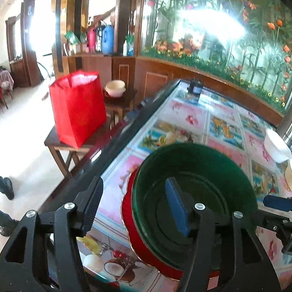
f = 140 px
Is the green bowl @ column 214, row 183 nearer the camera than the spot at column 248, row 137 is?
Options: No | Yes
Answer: Yes
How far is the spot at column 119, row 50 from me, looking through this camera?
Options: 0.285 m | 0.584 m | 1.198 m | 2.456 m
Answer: 1.198 m
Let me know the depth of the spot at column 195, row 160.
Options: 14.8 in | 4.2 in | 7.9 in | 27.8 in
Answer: 7.9 in
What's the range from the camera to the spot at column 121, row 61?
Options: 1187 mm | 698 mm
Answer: 1187 mm
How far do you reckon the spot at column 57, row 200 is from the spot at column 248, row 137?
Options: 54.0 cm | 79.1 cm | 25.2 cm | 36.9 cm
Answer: 54.0 cm
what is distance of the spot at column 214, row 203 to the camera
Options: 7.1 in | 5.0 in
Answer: 7.1 in
